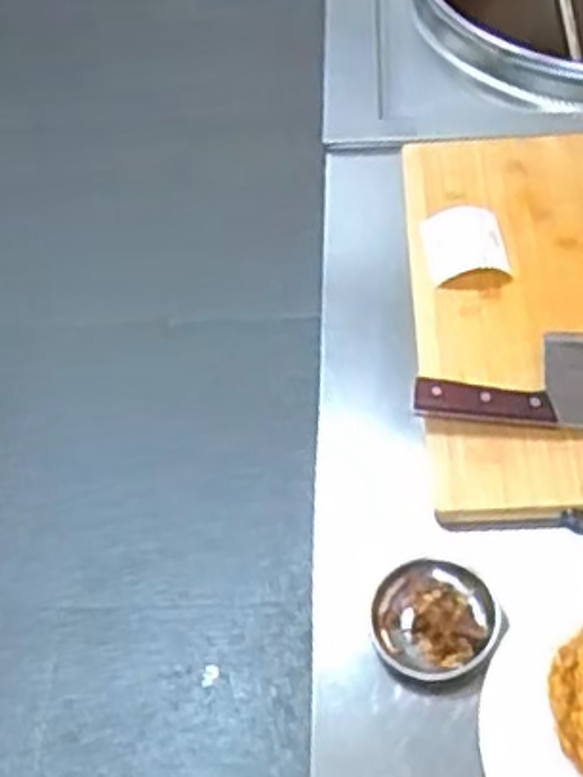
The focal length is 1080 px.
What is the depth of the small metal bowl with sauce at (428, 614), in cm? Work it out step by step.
Endpoints: (370, 621), (503, 621)
Real size ~ 9.6 cm
Size in the image = 503 - 370 = 133 px
Distance from the camera = focal length * real size / size in the image = 1080 * 9.6 / 133 = 78.0 cm
